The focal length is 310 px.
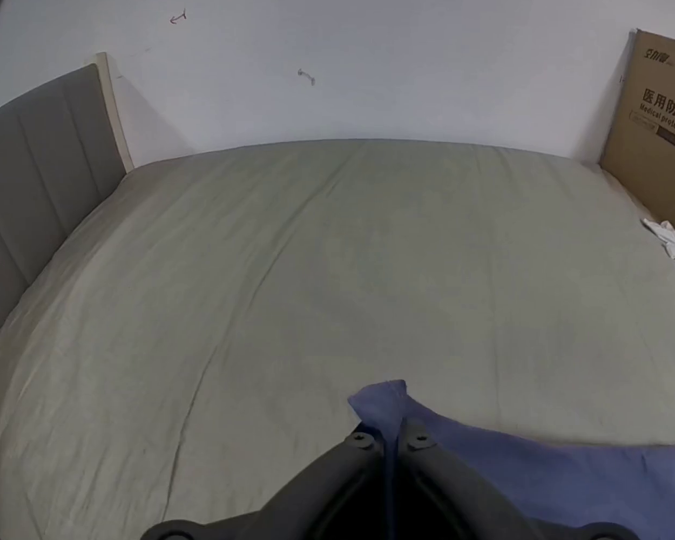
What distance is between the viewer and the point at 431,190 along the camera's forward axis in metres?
0.521

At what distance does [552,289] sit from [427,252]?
0.174m

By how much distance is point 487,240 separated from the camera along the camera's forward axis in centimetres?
40.6

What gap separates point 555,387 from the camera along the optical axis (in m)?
0.228

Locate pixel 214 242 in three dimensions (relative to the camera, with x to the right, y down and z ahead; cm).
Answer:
(-18.5, -4.2, 43.9)

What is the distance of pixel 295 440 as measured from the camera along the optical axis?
0.226 m

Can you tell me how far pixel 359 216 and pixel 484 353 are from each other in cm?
27.6

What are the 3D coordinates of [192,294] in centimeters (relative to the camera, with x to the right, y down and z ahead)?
(-18.4, 2.8, 36.2)

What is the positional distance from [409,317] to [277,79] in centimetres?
69.3

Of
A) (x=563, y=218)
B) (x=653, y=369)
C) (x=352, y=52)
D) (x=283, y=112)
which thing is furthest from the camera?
(x=283, y=112)

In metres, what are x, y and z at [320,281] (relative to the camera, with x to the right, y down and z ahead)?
(-0.020, 0.013, 0.361)

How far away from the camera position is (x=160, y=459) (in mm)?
212

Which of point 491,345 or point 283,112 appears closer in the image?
point 491,345

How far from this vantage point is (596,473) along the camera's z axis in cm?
14.9

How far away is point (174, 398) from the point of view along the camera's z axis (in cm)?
25.9

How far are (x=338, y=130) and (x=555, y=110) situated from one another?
62.6 centimetres

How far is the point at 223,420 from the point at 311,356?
103 mm

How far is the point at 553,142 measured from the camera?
2.340ft

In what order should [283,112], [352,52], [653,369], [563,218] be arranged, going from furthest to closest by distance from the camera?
[283,112] > [352,52] > [563,218] > [653,369]

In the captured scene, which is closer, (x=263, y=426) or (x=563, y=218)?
(x=263, y=426)

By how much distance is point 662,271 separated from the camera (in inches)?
12.94

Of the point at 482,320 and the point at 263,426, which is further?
the point at 482,320

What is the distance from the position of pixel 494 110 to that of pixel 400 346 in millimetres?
742
